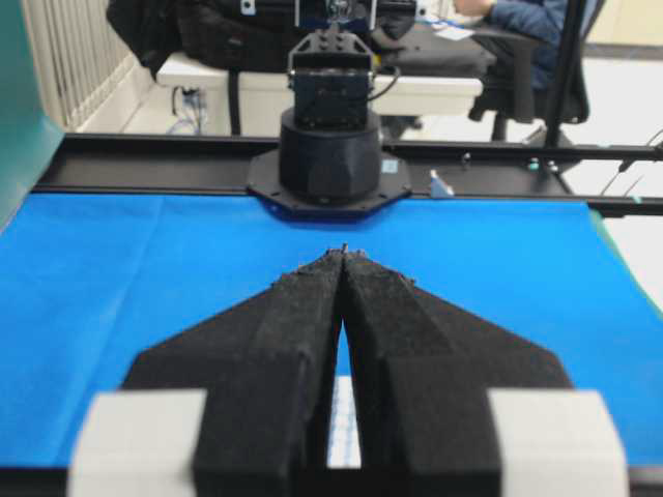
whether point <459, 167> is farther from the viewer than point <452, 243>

Yes

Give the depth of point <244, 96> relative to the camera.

153.4 cm

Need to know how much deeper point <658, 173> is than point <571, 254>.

19.6 cm

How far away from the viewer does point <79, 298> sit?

65.1 cm

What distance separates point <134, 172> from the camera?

90.7 cm

